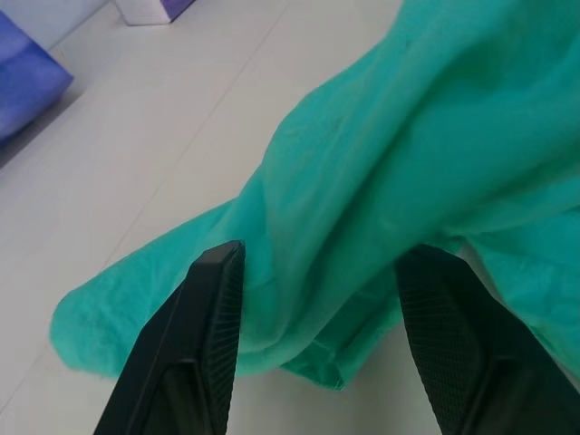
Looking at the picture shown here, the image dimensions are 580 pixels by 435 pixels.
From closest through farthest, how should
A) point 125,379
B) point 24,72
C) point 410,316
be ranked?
1. point 125,379
2. point 410,316
3. point 24,72

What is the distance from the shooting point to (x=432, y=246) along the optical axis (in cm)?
8.0

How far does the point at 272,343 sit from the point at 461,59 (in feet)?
0.262

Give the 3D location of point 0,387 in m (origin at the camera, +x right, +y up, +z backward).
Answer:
(-0.154, -0.089, -0.187)

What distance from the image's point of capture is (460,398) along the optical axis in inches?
2.54

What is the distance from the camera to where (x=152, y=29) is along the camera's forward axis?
47.4 cm

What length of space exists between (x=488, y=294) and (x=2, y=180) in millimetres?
419

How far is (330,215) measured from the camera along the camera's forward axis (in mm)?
77

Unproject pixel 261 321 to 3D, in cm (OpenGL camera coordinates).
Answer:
(-0.7, -2.6, -9.3)

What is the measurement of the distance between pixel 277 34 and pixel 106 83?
205 mm

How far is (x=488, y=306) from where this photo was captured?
6.7 centimetres

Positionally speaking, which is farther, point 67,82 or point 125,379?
point 67,82

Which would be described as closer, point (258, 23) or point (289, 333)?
point (289, 333)

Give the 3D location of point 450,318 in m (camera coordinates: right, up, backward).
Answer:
(0.031, -0.019, -0.068)

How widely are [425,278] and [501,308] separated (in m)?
0.015

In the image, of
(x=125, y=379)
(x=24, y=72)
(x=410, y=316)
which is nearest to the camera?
(x=125, y=379)

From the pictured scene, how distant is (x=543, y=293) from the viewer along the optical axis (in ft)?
0.397

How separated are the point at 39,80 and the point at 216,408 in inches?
17.47

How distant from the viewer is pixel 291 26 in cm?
38.0

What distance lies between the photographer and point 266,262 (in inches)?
3.77

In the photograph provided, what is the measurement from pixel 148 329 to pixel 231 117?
0.261m

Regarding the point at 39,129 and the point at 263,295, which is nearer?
the point at 263,295

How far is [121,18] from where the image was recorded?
1.751 ft
